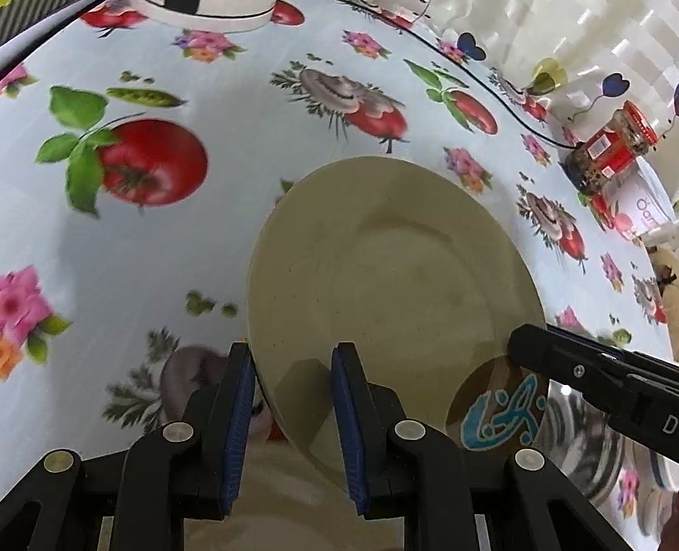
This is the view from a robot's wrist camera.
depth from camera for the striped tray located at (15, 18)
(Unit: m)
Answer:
0.180 meters.
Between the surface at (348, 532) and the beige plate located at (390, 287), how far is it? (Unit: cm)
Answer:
11.4 centimeters.
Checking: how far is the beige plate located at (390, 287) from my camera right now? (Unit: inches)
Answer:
6.4 inches.
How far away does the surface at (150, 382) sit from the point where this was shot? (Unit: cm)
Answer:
15.6 centimeters.
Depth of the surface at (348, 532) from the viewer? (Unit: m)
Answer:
0.156 meters.
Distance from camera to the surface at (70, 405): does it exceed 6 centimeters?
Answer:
Yes.
